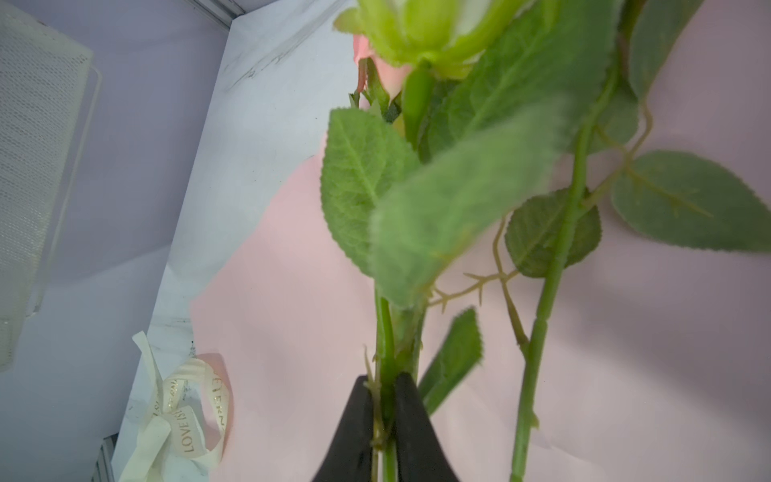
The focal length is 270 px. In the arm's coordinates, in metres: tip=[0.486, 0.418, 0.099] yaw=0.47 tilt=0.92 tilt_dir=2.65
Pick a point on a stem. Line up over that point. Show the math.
Stem: pixel (384, 333)
Spot straight below the gripper: (455, 357)
Offset right in the image ≈ 0.009 m, ignoring height (the point only appears left of the landing spot because of the viewpoint)
Offset up in the image ≈ 0.018 m
Image right, in the arm's axes = (cos(yaw), sin(yaw)) = (cos(0.47), sin(0.47)) = (0.892, 0.453)
Image up, in the arm's axes = (-sin(yaw), cos(yaw)) = (-0.453, 0.892)
Move = offset right · image right + offset up · image up = 0.009 · (0.892, 0.453) + 0.018 · (-0.453, 0.892) = (0.000, 0.020) m
Target = tip + move = (0.486, 0.418) + (0.000, 0.020) = (0.486, 0.438) m
Length of the move = √(0.000² + 0.020²) = 0.02000 m
Lined up already (within 0.02 m)? 0.02000 ≥ 0.02, so no
